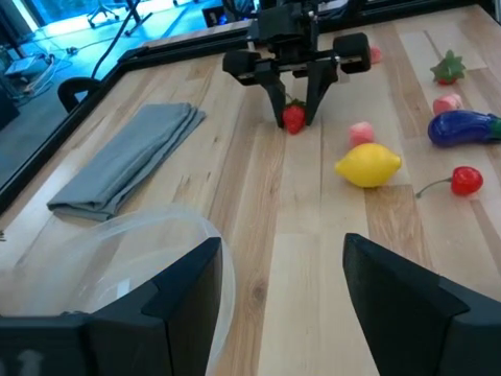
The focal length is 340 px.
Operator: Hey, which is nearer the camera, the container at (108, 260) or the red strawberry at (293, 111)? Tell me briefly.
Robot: The container is closest.
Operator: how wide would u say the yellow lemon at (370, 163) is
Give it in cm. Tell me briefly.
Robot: About 4.6 cm.
